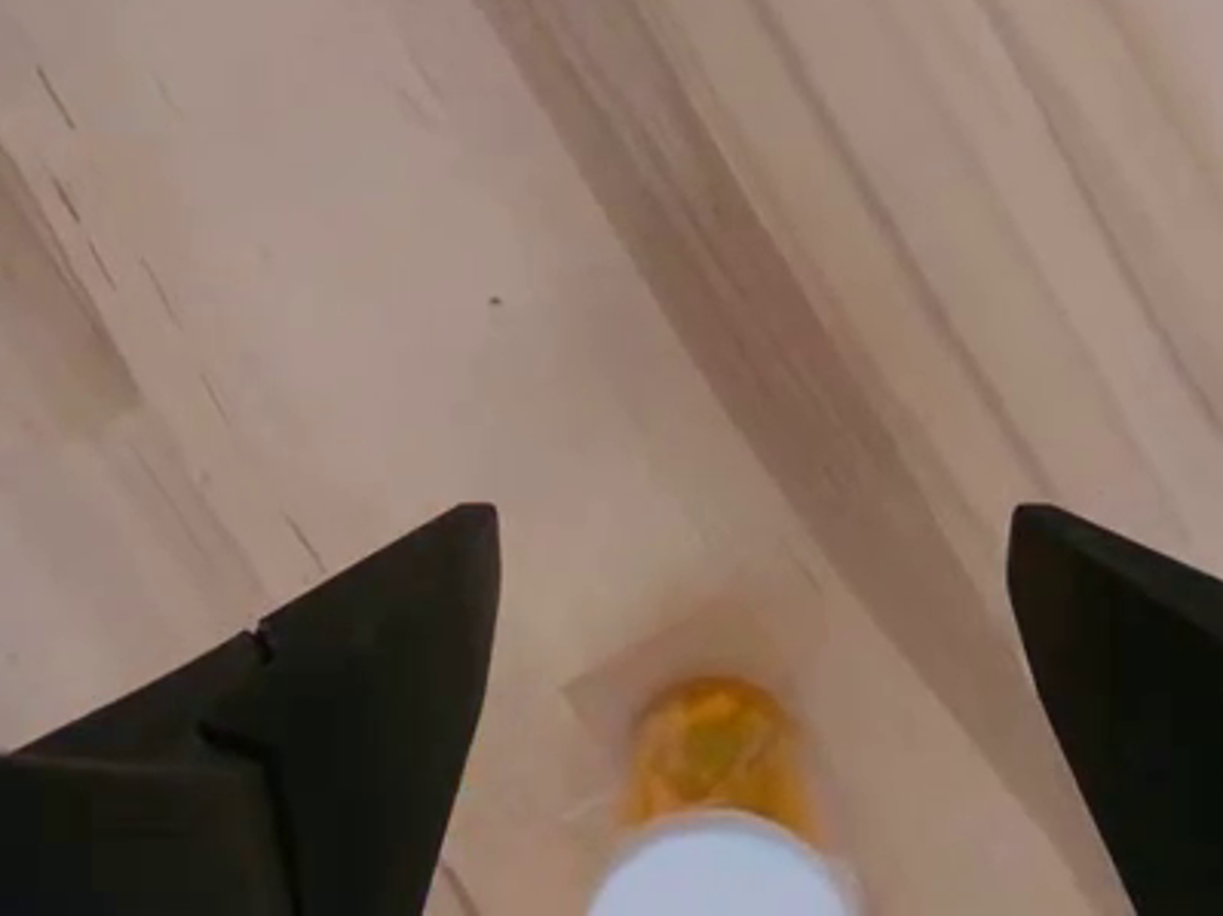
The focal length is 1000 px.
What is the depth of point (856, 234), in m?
0.215
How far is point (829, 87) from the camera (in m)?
0.212
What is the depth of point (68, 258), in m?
0.223
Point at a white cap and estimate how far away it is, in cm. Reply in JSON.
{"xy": [724, 865], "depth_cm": 16.2}
